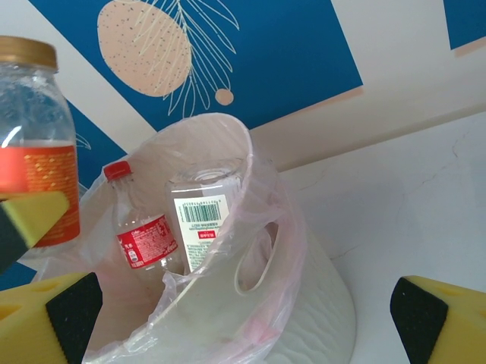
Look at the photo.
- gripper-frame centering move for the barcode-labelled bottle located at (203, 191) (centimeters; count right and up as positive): (-2.8, -2.3)
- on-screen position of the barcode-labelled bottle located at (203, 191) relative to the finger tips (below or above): above
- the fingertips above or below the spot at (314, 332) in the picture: above
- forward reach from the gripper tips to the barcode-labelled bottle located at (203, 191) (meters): 0.106
